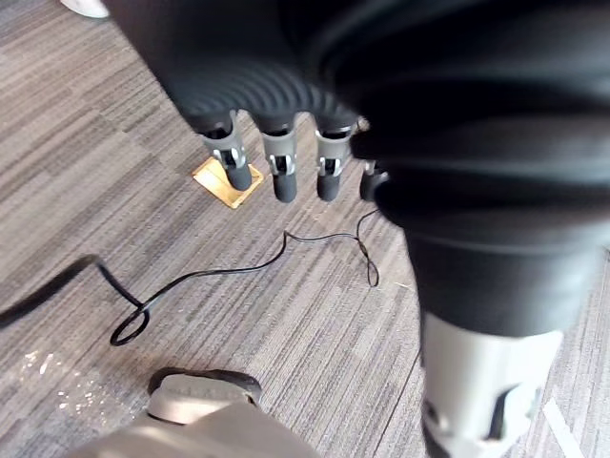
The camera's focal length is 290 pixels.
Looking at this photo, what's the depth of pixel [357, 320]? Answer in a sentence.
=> It's roughly 25.3 inches from the lens.
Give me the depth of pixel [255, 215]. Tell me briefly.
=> Roughly 24.5 inches from the viewpoint.
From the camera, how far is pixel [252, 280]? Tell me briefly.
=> 23.1 inches.
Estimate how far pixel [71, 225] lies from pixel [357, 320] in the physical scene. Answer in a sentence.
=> They're about 23.0 inches apart.
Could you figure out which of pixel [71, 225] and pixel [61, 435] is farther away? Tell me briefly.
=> pixel [71, 225]
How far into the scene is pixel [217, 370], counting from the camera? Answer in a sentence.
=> It's 20.6 inches away.
